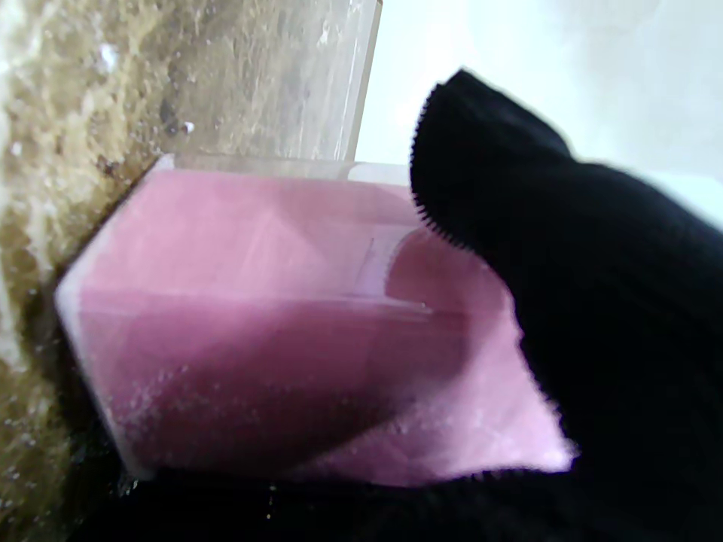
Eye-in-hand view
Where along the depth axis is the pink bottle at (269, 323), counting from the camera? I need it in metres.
0.070 metres.
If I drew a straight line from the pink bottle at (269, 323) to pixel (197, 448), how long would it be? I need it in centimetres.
It comes to 3.9 centimetres.
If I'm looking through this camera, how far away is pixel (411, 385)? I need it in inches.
Roughly 3.0 inches from the viewpoint.
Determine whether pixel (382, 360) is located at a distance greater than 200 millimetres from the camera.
No
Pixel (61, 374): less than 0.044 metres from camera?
No
